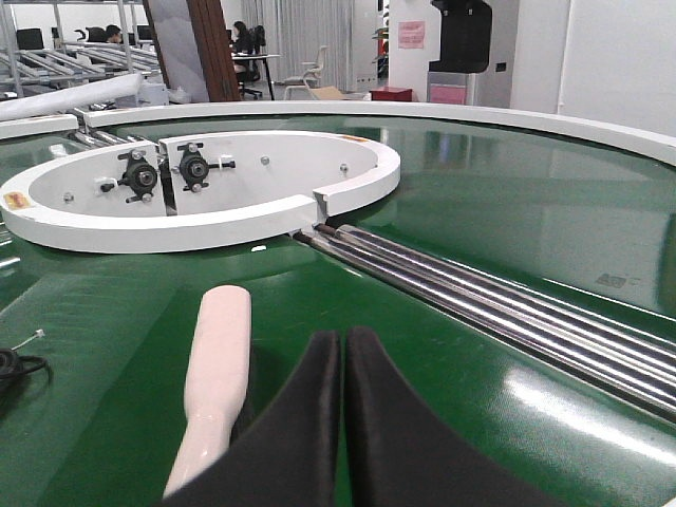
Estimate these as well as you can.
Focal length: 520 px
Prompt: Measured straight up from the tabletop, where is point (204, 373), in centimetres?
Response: about 5.9cm

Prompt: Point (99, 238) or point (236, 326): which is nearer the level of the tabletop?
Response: point (99, 238)

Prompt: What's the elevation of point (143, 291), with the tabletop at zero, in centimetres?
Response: about 0.0cm

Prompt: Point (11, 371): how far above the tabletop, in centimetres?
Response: about 1.6cm

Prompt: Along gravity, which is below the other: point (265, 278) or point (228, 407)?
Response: point (265, 278)

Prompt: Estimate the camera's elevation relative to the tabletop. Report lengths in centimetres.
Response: about 25.1cm

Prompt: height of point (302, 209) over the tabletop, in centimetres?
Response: about 3.1cm

